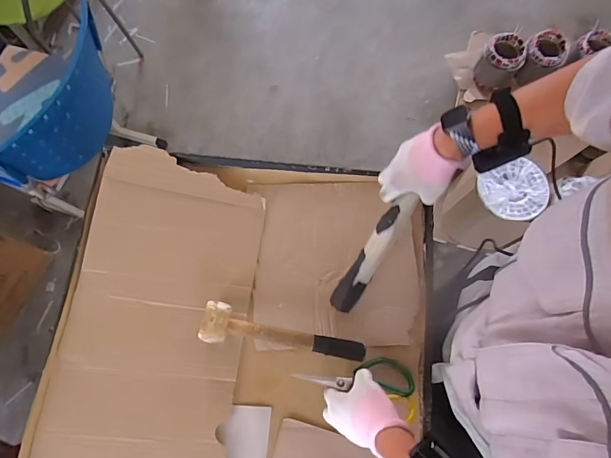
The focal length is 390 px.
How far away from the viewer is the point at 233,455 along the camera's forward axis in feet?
1.947

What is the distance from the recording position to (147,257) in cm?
66.5

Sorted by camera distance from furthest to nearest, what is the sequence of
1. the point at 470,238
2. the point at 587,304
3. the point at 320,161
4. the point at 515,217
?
the point at 320,161
the point at 470,238
the point at 515,217
the point at 587,304

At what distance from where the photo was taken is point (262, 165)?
707mm

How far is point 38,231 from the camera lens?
1528 mm

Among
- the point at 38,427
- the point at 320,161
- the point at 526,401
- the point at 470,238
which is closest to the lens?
the point at 526,401

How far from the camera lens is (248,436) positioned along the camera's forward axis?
60.3 centimetres

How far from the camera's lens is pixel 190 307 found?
65.2 centimetres

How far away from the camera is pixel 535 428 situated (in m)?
0.293

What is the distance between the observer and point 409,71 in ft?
5.848

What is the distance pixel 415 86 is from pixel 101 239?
1.529 m

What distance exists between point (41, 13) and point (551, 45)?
1.846 metres

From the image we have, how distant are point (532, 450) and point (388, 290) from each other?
374 millimetres

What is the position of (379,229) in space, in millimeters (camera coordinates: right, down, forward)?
(115, 0, 602)

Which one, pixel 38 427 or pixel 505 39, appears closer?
pixel 38 427

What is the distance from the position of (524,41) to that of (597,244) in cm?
157.8

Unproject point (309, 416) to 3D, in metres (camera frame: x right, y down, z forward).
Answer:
(0.006, 0.295, 0.614)

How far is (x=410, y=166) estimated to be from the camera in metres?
0.543

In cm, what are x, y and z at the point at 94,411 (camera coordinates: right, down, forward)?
(-32.4, 28.0, 60.1)

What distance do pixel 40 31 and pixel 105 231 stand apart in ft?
5.362

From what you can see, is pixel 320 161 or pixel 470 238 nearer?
pixel 470 238

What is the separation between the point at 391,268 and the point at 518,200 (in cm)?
71.1

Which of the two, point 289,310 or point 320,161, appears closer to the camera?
point 289,310
